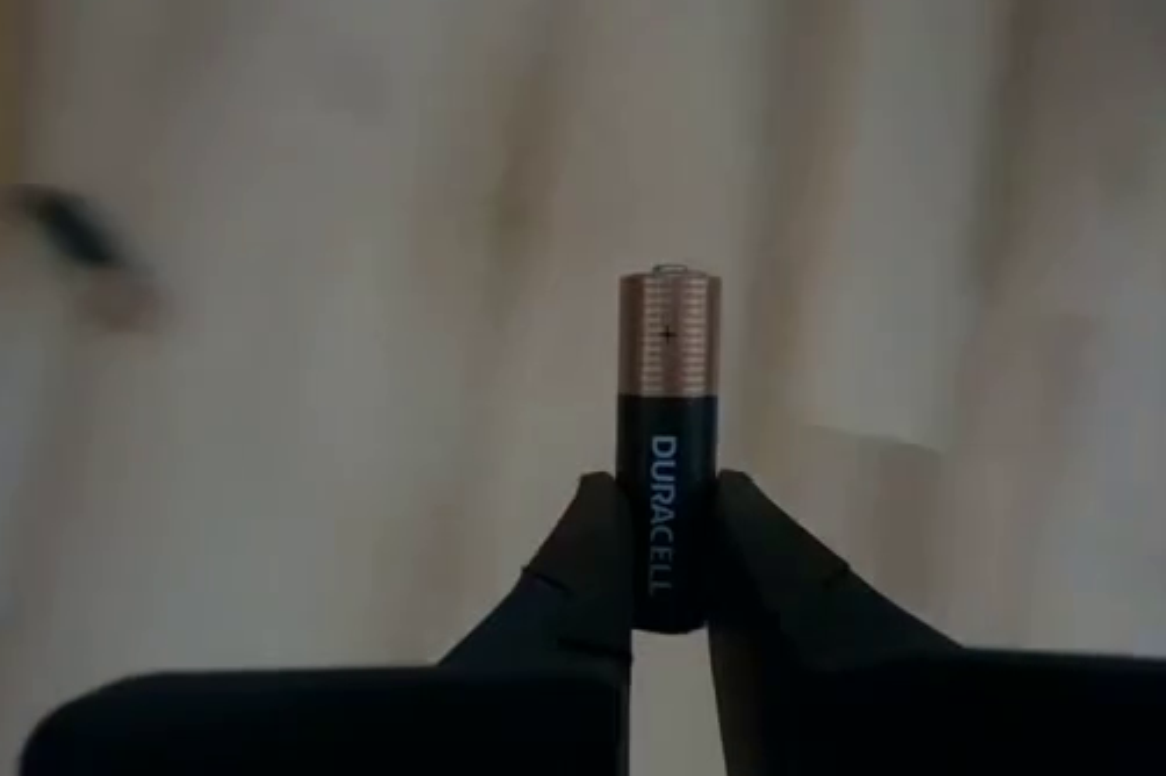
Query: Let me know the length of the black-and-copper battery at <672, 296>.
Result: ~0.047 metres
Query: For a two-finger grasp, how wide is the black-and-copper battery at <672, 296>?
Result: ~0.013 metres
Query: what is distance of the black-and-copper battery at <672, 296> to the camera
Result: ~0.100 metres
